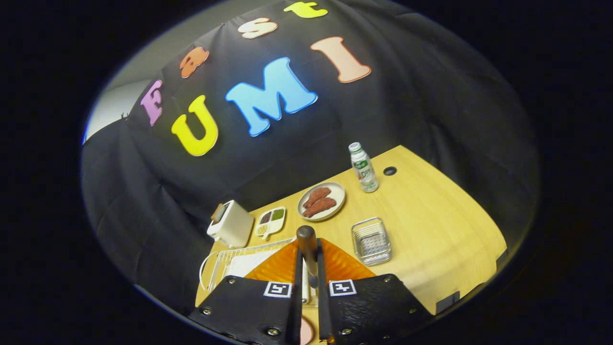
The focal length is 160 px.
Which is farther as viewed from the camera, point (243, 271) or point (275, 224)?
point (275, 224)

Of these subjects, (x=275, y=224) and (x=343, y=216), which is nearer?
(x=343, y=216)

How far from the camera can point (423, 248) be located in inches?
10.18

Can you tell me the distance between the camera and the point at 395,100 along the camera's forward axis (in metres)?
0.578

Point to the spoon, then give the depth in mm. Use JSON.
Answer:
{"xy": [307, 246], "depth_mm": 108}

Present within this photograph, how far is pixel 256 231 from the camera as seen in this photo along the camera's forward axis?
1.969 feet

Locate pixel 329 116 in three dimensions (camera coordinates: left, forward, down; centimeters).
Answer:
(-7.2, 61.2, -30.0)

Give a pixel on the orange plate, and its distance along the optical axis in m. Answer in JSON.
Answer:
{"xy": [287, 266], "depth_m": 0.096}

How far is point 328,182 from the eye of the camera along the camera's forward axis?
0.630 metres

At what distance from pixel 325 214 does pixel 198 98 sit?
81.0cm

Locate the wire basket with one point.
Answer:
[372,241]

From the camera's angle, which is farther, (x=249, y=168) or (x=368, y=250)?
(x=249, y=168)

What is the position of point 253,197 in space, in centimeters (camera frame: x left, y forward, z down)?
(30.7, 78.0, 11.0)

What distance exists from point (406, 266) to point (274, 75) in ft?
2.743

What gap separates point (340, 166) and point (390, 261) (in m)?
0.532

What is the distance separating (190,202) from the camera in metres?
0.775

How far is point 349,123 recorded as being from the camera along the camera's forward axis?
633 millimetres

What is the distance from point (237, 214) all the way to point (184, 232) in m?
0.592

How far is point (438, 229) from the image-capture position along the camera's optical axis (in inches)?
10.66

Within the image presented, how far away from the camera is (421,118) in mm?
618
